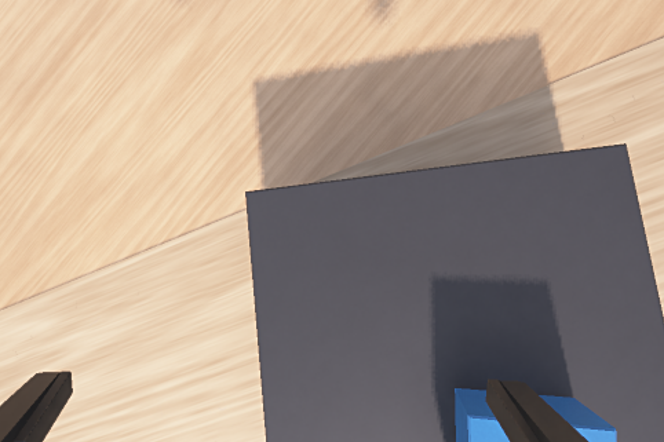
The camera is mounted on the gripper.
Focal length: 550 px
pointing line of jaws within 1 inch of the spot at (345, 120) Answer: no
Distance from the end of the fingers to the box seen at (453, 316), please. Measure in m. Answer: 0.094 metres
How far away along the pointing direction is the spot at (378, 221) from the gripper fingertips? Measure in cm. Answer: 8.7 centimetres
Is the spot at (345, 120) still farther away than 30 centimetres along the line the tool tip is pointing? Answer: no
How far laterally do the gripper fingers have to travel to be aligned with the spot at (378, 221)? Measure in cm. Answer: 3.5 centimetres right
